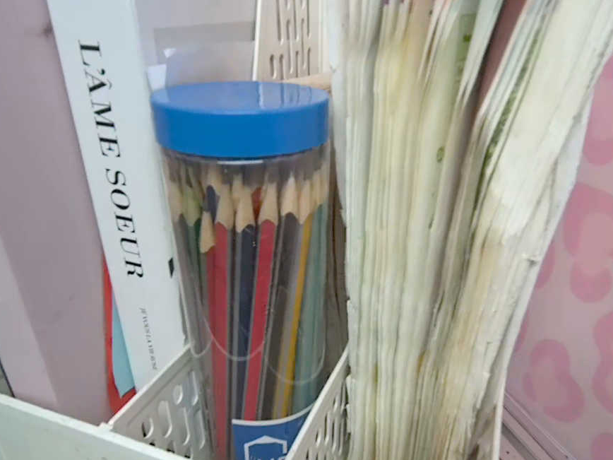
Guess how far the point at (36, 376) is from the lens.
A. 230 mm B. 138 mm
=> A.
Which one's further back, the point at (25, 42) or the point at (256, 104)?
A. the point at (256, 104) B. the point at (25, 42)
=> B.
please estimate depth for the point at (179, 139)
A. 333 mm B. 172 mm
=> B.
